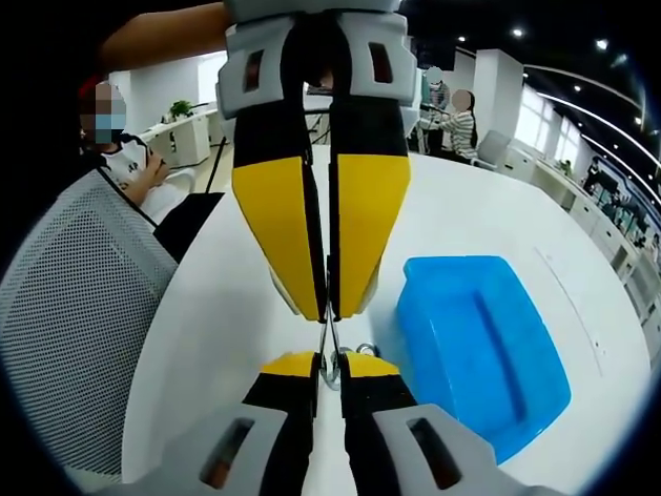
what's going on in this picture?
a gripper with yellow-tipped jaws is holding something small and metallic over a white table with a blue bin on it, in an office with a few people in the background.
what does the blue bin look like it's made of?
it looks like it's made of plastic.
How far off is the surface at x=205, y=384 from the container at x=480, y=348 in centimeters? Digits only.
23.9
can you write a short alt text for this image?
fisheye view of a yellow-tipped gripper working above a white table in a bright office.
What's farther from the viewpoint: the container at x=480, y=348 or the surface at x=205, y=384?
container at x=480, y=348
